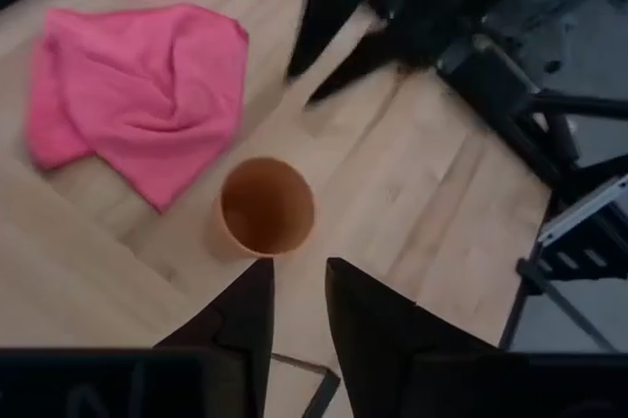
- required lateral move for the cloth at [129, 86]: left
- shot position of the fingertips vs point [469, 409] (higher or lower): higher
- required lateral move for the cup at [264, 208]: left
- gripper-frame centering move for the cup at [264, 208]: left by 13 mm and down by 77 mm
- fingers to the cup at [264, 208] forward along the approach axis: 282 mm
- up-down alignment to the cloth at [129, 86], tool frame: up by 46 mm
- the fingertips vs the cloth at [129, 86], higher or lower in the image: lower
